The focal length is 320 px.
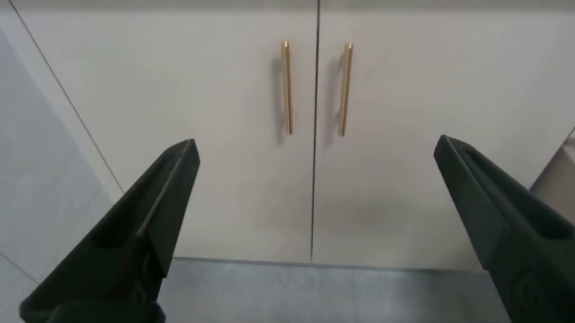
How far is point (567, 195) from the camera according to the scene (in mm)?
541

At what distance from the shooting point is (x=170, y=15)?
391mm

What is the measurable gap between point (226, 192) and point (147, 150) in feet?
0.511

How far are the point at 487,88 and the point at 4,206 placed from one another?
67.3 cm

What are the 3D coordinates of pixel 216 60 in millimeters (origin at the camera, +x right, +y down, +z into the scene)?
(-93, -134, 427)

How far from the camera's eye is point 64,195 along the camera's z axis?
53.9 centimetres

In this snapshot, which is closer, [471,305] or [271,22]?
[271,22]

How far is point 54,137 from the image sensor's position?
517mm

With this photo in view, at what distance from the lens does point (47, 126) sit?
0.501 meters

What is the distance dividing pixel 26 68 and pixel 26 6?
0.094 meters

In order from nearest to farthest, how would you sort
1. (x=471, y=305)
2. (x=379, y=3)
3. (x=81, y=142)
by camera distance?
(x=379, y=3), (x=81, y=142), (x=471, y=305)

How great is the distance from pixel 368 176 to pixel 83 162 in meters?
0.503

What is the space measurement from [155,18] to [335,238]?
0.514m

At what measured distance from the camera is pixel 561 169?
1.689 feet

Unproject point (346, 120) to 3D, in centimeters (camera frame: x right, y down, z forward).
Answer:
(8.7, -6.0, 47.2)

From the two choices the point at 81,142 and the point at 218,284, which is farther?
the point at 218,284

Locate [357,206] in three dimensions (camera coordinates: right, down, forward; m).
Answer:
(0.132, 0.084, 0.601)

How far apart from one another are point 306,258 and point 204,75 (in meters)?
0.475

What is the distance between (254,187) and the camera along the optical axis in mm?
590

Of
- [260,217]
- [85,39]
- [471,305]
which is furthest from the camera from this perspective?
[471,305]

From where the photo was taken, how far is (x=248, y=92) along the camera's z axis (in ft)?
1.493

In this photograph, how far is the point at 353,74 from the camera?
16.60 inches

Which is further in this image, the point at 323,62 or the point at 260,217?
the point at 260,217
